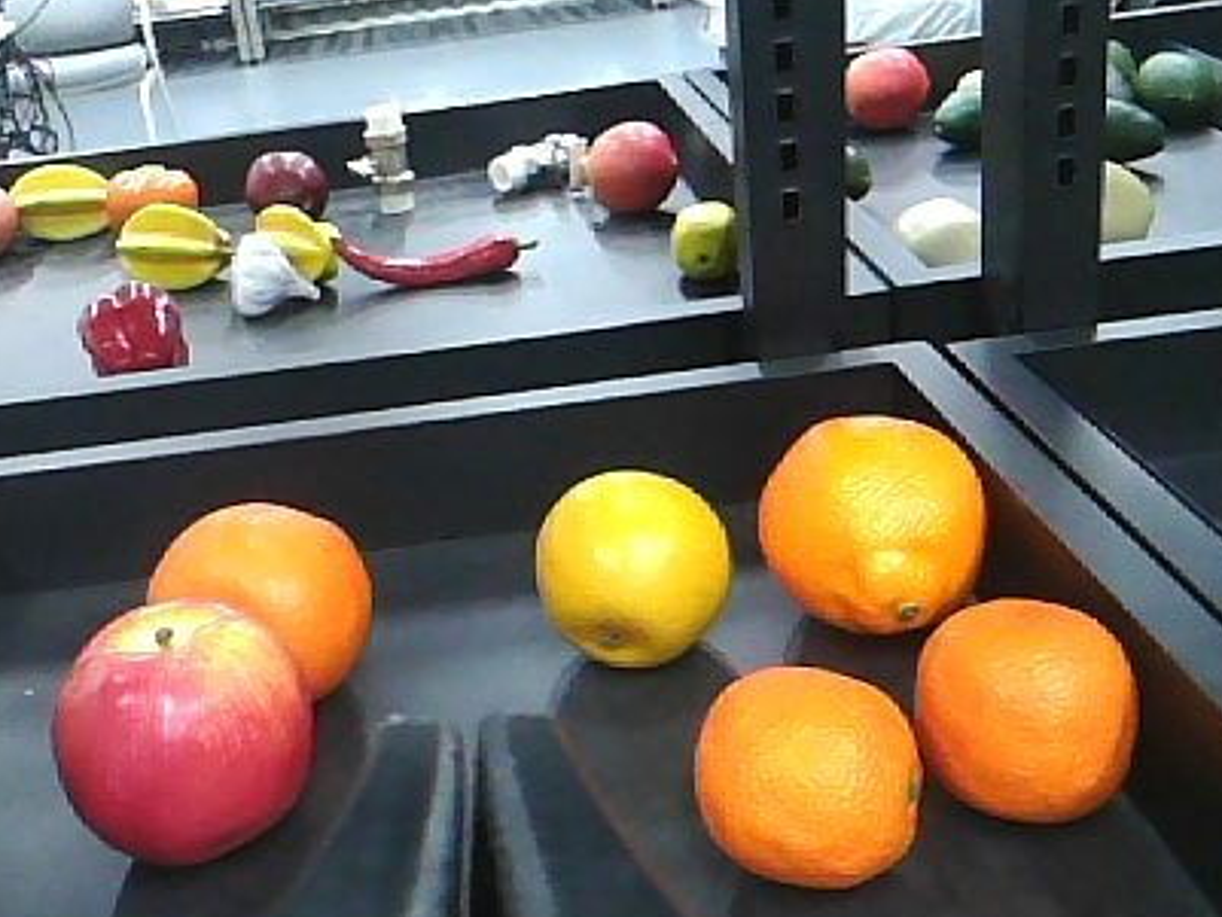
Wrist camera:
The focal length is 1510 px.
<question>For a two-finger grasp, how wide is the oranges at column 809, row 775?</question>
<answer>7.2 centimetres</answer>
